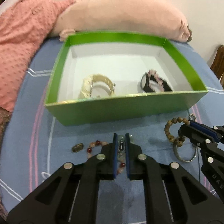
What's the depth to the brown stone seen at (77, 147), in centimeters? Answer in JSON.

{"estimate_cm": 14.8}

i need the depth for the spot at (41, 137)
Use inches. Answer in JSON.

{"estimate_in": 6.2}

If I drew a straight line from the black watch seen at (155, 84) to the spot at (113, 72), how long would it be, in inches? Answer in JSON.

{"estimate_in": 4.0}

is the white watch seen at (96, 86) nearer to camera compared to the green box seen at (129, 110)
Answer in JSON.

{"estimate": false}

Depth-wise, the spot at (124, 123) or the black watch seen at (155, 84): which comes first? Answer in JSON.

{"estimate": "spot at (124, 123)"}

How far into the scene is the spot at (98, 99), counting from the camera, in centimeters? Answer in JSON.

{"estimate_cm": 11.5}

